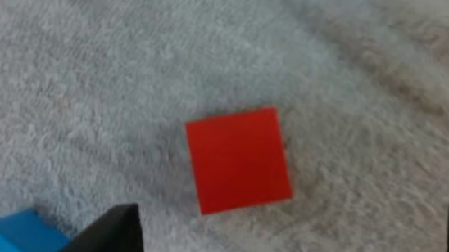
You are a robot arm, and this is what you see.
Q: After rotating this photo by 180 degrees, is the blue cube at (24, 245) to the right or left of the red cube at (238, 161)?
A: Right.
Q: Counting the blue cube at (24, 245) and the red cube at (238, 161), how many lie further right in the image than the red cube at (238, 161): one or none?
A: None.
